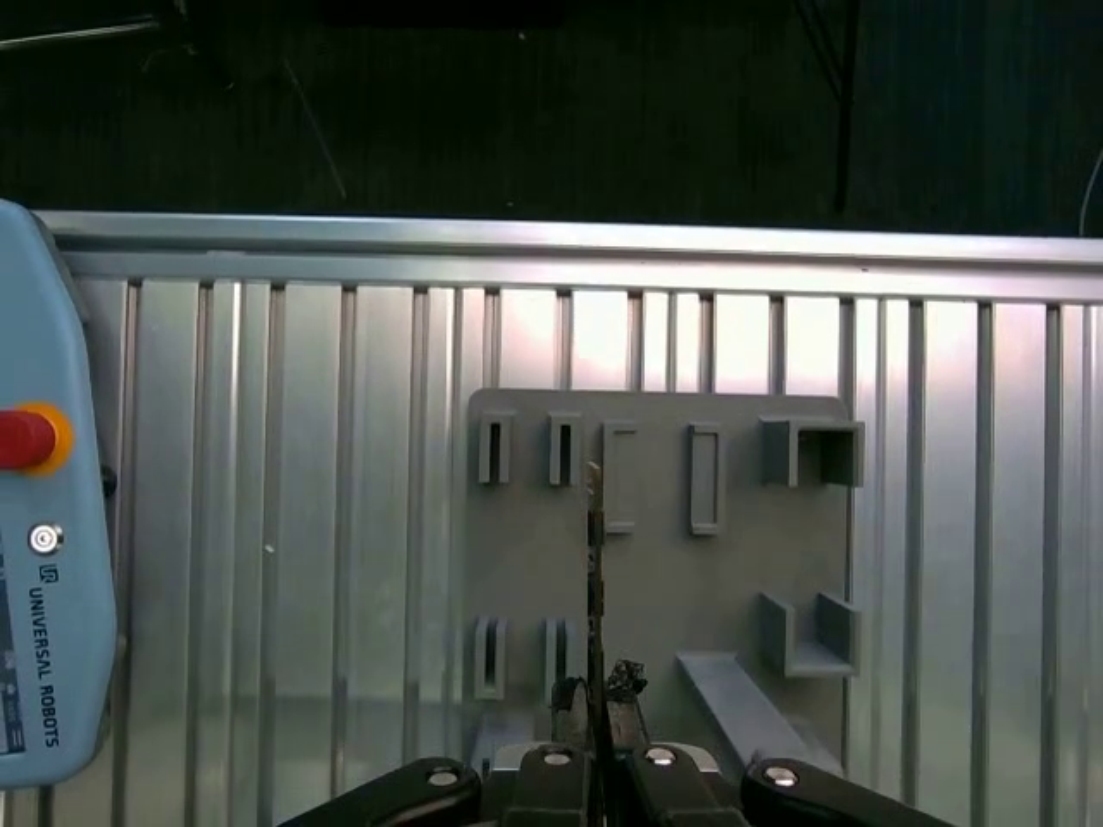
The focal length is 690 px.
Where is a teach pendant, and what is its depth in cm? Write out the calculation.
Pixel: (43, 517)
Edges: (58, 255), (58, 781)
Apparent size = 781 - 255 = 526 px
True size ~ 26.3 cm
Depth = focal length * true size / apparent size = 690 * 26.3 / 526 = 34.5 cm
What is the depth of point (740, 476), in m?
0.370
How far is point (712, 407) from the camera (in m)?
0.370
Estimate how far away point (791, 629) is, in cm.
33.0
